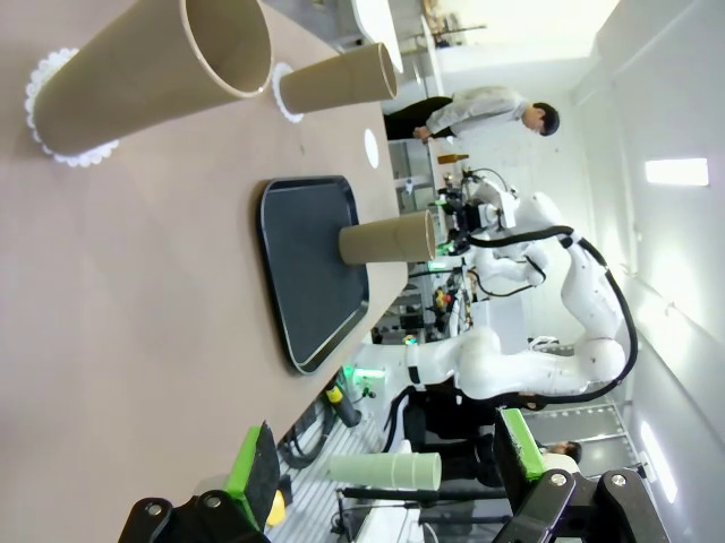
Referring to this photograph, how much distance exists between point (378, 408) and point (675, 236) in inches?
105.29

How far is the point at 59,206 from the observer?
9.11 inches

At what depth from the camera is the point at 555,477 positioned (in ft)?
0.276

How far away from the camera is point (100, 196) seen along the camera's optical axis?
268 millimetres

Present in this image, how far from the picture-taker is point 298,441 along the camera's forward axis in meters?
0.801

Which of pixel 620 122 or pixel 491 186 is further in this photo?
pixel 620 122

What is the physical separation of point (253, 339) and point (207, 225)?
5.42 inches

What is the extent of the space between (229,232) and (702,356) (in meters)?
3.043

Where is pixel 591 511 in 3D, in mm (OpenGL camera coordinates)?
(55, -56, -77)

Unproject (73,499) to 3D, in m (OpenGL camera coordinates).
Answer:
(-0.199, -0.153, -0.205)

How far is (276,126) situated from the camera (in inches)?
21.36

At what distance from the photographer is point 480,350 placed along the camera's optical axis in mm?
961

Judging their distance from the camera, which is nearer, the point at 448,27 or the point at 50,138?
the point at 50,138

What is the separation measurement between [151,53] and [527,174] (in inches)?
207.77

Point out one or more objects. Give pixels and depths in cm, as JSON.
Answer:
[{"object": "bare coaster", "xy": [373, 148], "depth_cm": 99.2}]

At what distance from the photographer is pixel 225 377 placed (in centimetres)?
39.6

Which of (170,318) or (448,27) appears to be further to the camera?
(448,27)

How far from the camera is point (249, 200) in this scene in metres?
0.469
